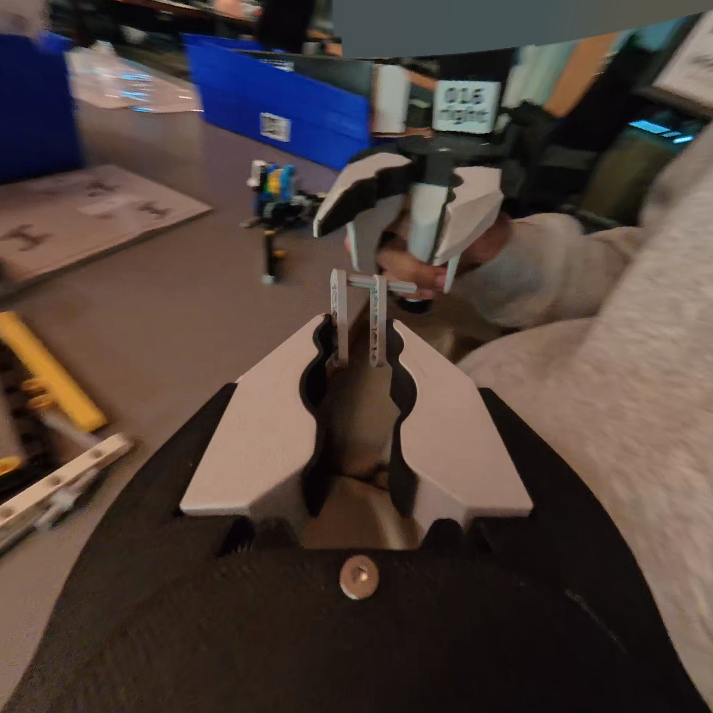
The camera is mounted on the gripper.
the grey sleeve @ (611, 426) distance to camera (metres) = 0.13
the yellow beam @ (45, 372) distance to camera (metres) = 0.17
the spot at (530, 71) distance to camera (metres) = 4.03
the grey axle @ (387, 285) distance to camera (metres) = 0.14
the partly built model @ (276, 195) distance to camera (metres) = 0.33
